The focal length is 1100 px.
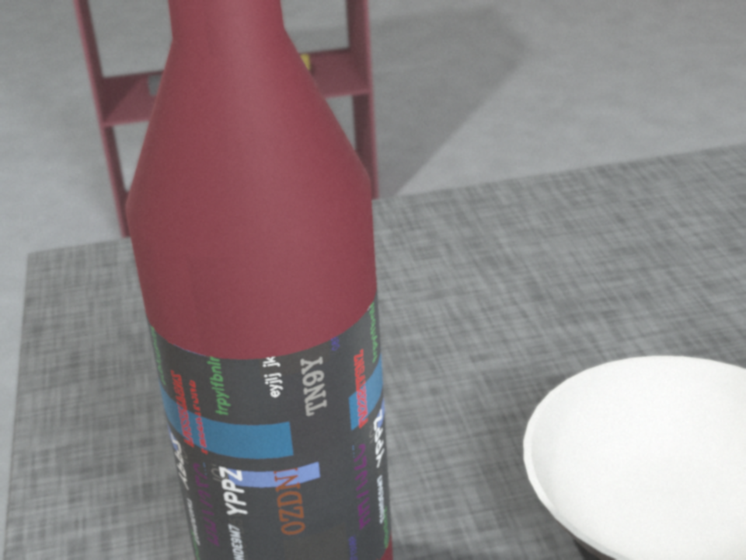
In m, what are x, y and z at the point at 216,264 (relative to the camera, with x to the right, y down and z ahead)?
(-0.044, -0.005, 0.312)

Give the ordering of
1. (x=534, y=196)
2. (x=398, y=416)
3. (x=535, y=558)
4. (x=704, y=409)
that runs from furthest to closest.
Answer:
(x=534, y=196) > (x=398, y=416) > (x=704, y=409) > (x=535, y=558)

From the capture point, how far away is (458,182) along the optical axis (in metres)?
2.295

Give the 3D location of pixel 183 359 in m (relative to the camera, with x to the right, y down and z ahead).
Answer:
(-0.058, 0.024, 0.338)

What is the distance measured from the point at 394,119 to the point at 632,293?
1.995m

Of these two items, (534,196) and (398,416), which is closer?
(398,416)

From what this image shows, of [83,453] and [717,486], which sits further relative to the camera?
[83,453]

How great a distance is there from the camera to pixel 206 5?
293 millimetres

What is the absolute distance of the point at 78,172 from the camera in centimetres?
242.4

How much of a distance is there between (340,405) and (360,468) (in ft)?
0.105

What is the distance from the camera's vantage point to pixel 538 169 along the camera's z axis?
2325 mm

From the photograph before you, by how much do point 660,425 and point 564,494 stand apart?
67 millimetres

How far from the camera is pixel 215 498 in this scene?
0.368 meters

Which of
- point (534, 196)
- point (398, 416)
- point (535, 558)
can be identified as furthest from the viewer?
point (534, 196)

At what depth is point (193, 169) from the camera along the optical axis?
1.009ft

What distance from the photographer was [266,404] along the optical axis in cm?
33.9

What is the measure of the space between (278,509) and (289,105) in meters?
0.136

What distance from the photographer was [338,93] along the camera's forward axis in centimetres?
205.6

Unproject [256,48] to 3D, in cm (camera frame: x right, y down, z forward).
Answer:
(-3.2, -6.3, 30.2)

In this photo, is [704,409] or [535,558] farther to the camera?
[704,409]

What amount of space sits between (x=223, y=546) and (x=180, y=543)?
3.88 inches

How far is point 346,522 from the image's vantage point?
37.8cm

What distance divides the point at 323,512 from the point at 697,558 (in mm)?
169
